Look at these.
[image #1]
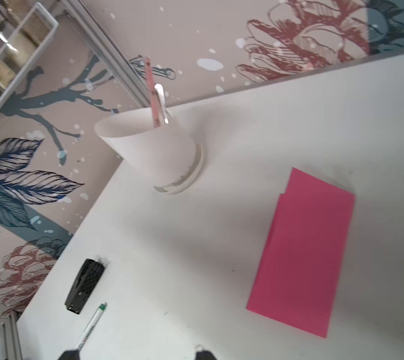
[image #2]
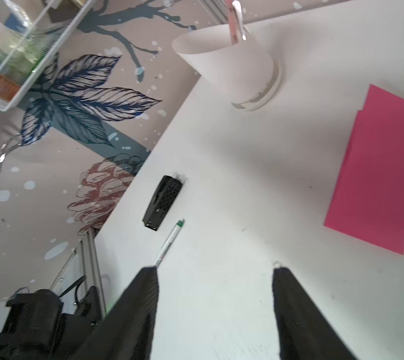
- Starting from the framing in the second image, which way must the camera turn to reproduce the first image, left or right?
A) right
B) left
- A) right
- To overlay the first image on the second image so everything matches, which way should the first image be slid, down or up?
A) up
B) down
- A) up
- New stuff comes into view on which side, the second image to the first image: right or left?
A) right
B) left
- A) right
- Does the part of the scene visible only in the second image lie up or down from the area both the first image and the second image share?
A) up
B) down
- B) down
